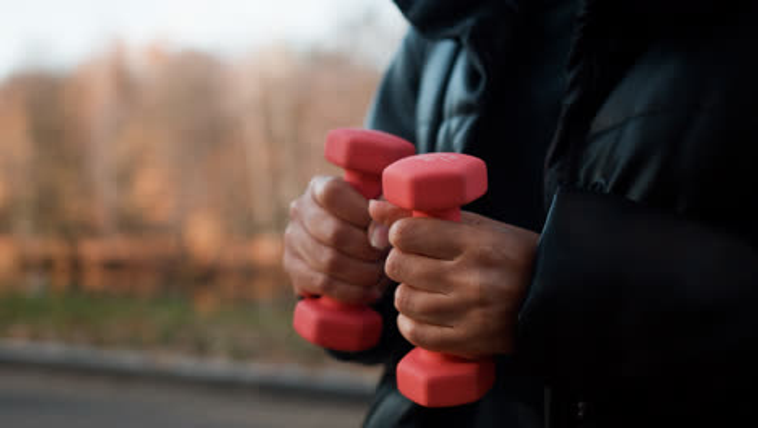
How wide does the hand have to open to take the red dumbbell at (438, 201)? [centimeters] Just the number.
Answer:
6
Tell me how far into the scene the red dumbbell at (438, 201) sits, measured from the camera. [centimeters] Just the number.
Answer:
57
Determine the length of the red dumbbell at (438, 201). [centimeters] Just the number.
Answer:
16
